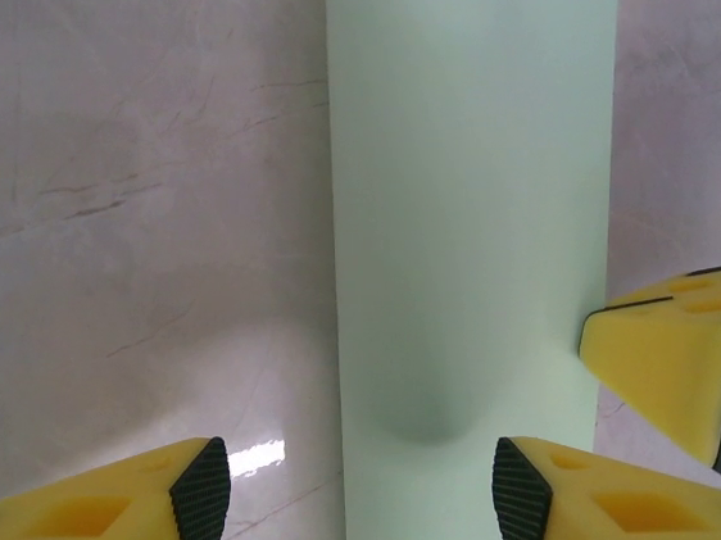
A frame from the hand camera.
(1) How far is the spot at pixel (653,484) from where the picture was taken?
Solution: 2.7 in from the camera.
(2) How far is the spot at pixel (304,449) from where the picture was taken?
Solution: 4.8 in from the camera.
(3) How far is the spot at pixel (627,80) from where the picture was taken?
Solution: 6.4 in from the camera.
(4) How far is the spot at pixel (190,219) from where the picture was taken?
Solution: 4.0 in from the camera.
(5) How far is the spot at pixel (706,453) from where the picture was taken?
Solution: 4.4 in from the camera.
